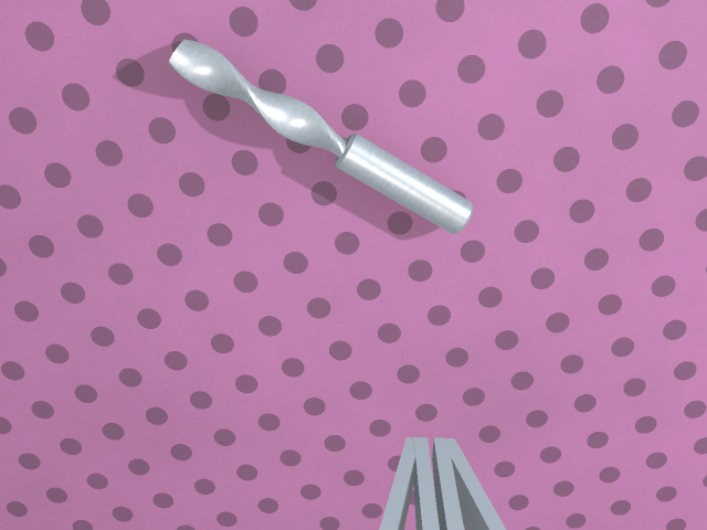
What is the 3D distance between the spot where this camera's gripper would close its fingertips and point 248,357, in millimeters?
99

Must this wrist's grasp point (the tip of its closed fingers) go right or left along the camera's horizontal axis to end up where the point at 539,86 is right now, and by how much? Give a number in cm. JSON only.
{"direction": "right", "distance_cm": 3.3}

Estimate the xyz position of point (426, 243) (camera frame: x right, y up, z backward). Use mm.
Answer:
(19, 6, -179)

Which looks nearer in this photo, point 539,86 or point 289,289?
point 539,86

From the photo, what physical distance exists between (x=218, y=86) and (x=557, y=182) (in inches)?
3.39

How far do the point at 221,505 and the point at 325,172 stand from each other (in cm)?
11.6

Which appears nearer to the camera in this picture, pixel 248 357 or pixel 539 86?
pixel 539 86

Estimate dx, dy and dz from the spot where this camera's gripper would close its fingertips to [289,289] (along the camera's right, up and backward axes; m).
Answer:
(-0.029, 0.022, -0.080)

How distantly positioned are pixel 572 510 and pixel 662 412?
45 mm

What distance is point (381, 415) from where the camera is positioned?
0.203 meters

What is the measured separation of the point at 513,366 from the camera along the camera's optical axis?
7.67 inches

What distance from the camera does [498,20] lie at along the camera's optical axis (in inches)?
6.10

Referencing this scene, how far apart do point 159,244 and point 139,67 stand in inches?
1.78

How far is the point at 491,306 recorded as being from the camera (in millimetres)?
187

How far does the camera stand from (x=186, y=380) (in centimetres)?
19.9

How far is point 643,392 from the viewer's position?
7.79 inches

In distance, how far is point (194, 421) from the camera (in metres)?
0.205

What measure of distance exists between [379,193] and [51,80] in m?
0.083

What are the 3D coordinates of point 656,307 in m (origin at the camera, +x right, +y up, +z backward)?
(0.084, -0.012, -0.186)

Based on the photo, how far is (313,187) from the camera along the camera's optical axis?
0.173 m

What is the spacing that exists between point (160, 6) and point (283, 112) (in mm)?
36

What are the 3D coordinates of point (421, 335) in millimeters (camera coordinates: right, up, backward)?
(19, -20, -191)

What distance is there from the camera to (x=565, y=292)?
18.4cm
